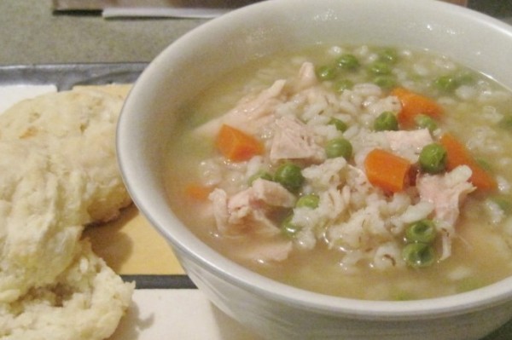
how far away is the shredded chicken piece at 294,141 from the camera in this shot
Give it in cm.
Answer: 26 centimetres
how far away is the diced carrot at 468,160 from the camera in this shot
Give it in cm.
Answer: 27 centimetres
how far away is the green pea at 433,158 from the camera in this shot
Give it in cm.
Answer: 26 centimetres
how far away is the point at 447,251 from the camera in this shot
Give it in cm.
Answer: 24 centimetres
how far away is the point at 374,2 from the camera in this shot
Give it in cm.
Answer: 31 centimetres
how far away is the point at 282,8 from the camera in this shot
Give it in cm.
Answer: 30 centimetres
